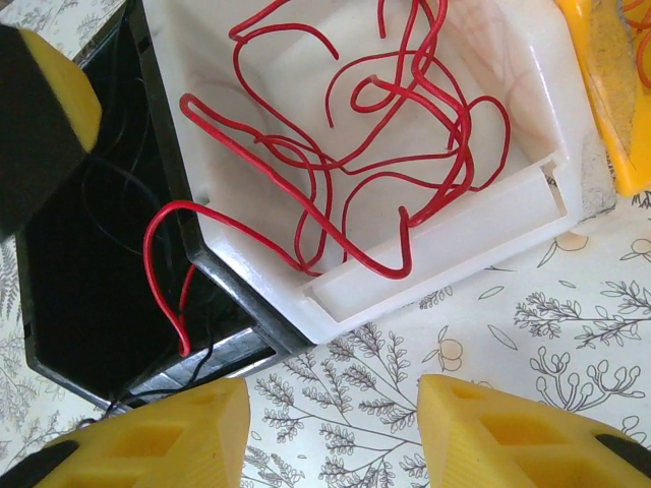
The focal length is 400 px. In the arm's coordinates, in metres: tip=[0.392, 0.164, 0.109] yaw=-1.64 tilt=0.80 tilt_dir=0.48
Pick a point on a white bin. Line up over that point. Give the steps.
White bin: pixel (458, 244)
Spot straight below the gripper: (434, 364)
Offset right in the image ≈ 0.022 m
Offset up in the image ≈ 0.044 m
Image right, in the arm's axes = (cos(yaw), sin(yaw)) = (cos(-1.64), sin(-1.64)) = (-0.069, -0.998)
Image up, in the arm's axes = (-sin(yaw), cos(yaw)) = (0.998, -0.069)
Move = offset right × image right + offset up × image up = 0.022 × (-0.069, -0.998) + 0.044 × (0.998, -0.069) = (0.042, -0.025) m
New position = tip + move = (0.392, 0.164) + (0.042, -0.025) = (0.434, 0.139) m
Distance to move = √(0.042² + (-0.025)²) = 0.049 m
Lined up before moving (within 0.02 m)? 0.049 ≥ 0.02, so no
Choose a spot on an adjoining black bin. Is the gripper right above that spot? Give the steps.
Adjoining black bin: pixel (92, 263)
Spot straight below the gripper: (434, 364)
Offset right in the image ≈ -0.178 m
Offset up in the image ≈ 0.055 m
Image right, in the arm's axes = (cos(yaw), sin(yaw)) = (cos(-1.64), sin(-1.64)) = (-0.069, -0.998)
Image up, in the arm's axes = (-sin(yaw), cos(yaw)) = (0.998, -0.069)
Move = offset right × image right + offset up × image up = -0.178 × (-0.069, -0.998) + 0.055 × (0.998, -0.069) = (0.067, 0.174) m
New position = tip + move = (0.392, 0.164) + (0.067, 0.174) = (0.459, 0.338) m
Distance to move = √(0.067² + 0.174²) = 0.186 m
Lined up (within 0.02 m)? 0.186 ≥ 0.02, so no
